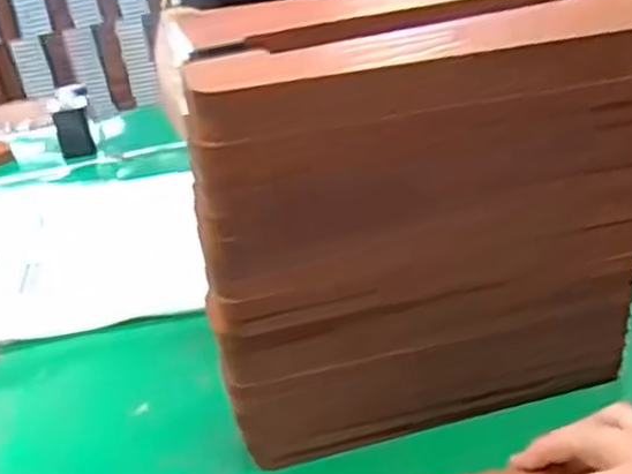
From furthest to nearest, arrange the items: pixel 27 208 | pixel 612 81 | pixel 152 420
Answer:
pixel 27 208, pixel 152 420, pixel 612 81

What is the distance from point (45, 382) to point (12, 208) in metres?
0.271

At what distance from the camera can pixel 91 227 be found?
0.847 meters

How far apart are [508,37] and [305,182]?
15.8 centimetres

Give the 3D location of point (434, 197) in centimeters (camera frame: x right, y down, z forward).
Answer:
(8.2, -2.7, 54.3)

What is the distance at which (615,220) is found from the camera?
21.19 inches

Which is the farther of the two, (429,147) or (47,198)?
(47,198)

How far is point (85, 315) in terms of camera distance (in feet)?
2.491

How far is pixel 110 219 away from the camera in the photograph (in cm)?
85.6

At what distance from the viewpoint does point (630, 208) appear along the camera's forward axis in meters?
0.530

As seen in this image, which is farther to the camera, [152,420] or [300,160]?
[152,420]

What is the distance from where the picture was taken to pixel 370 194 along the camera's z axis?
532mm

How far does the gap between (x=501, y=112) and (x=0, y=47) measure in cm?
206.6

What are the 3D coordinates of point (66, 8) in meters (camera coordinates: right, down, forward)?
(-0.702, -0.646, 2.326)

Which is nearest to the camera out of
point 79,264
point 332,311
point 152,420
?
point 332,311

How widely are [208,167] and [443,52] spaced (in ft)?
0.547

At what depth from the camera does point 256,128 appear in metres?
0.472

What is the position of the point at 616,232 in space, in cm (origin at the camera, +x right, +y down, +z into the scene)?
(21.2, -0.3, 54.2)

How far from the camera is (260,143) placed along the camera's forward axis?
478mm

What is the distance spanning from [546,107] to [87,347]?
453mm

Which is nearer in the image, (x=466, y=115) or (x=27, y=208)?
(x=466, y=115)

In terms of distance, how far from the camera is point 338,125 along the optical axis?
50.2 centimetres

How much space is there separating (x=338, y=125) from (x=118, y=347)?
0.334m
